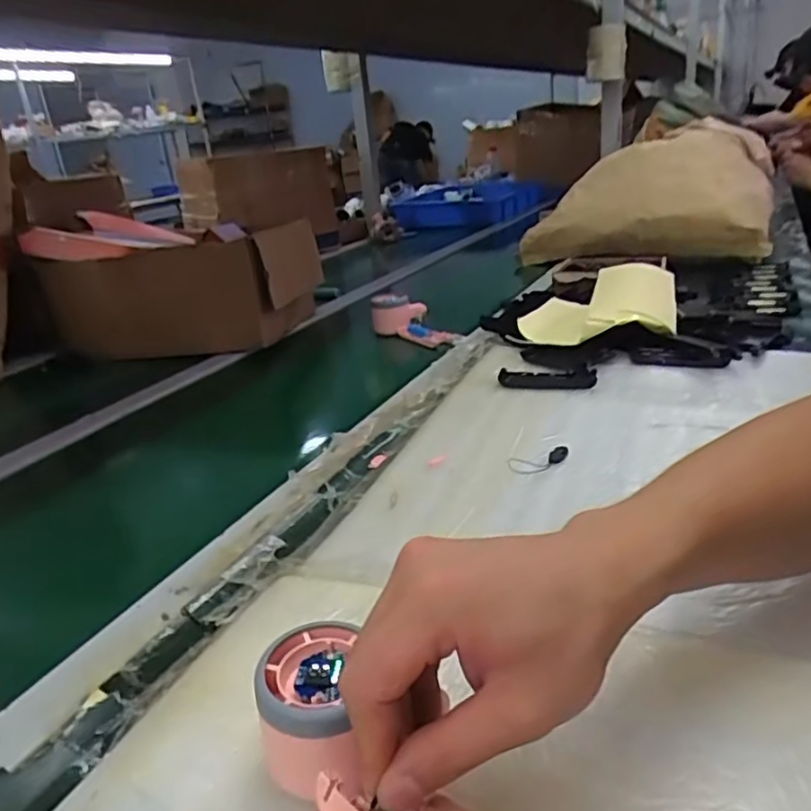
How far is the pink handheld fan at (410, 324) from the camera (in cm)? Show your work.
Endpoints: (371, 312), (463, 337)
Actual size ≈ 13.8 cm
Apparent size = √((463 - 371)² + (337 - 312)²) = 95 px
Focal length ≈ 650 px
Distance from the camera = focal length × actual size / apparent size = 650 × 13.8 / 95 = 94.4 cm
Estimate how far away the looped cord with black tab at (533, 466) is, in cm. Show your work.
Endpoints: (510, 468), (569, 452)
Actual size ≈ 5.2 cm
Apparent size = √((569 - 510)² + (468 - 452)²) = 61 px
Distance from the camera = focal length × actual size / apparent size = 650 × 5.2 / 61 = 55.4 cm
